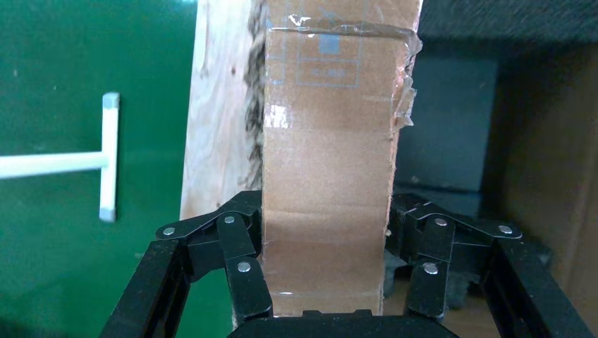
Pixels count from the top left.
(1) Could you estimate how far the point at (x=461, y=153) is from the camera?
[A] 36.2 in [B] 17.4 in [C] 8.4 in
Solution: [B]
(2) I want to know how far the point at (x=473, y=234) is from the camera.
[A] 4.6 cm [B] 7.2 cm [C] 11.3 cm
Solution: [C]
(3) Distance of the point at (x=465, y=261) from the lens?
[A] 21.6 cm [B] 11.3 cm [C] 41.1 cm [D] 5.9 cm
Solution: [B]
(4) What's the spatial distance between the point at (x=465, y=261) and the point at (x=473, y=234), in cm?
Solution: 1.0 cm.
